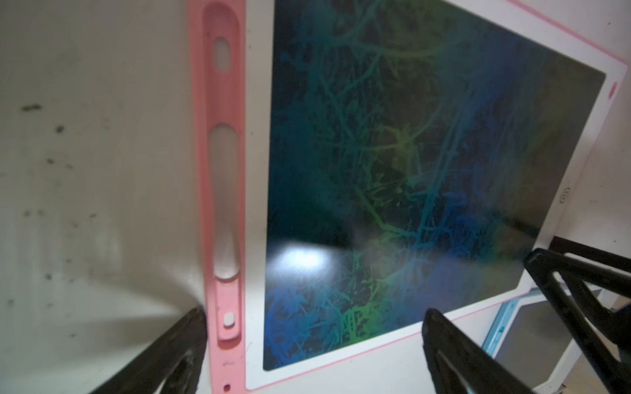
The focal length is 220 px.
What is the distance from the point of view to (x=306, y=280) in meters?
0.109

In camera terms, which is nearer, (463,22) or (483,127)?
(463,22)

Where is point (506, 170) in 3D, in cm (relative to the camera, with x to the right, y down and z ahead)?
(12.2, -1.5, 14.0)

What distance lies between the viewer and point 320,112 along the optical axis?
3.34 inches

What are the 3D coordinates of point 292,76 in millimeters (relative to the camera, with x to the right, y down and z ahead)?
(-8, -39, 78)

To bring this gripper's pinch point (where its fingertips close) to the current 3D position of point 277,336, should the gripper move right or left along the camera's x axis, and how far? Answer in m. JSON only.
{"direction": "left", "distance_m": 0.020}

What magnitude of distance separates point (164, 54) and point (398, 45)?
8.3cm

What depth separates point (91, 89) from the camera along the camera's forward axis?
0.062 metres

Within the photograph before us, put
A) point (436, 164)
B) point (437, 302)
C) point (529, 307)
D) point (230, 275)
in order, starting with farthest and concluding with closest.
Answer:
1. point (529, 307)
2. point (437, 302)
3. point (436, 164)
4. point (230, 275)

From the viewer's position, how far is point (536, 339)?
0.906 ft

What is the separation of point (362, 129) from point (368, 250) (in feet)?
0.194

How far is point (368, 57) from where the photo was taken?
0.085 m

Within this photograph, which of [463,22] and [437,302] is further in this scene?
[437,302]

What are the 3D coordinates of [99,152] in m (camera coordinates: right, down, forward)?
(-0.065, -0.012, 0.067)

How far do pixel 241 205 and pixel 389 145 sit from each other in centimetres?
6.9

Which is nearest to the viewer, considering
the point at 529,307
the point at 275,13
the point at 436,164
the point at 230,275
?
the point at 275,13

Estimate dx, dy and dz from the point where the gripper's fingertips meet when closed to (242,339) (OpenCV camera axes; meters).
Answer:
(-0.035, 0.015, 0.012)

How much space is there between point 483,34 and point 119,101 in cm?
14.8

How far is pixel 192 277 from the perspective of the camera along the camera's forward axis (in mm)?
89

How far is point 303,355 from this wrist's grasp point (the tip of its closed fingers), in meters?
0.048

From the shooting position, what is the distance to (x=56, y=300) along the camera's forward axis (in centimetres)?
7.4

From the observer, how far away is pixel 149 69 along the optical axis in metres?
0.065

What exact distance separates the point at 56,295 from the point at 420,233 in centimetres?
15.7

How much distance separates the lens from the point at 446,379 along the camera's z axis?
0.080 m

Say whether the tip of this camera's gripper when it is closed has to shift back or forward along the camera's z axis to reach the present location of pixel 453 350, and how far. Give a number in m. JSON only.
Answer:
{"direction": "back", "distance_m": 0.021}

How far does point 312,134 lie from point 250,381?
124mm
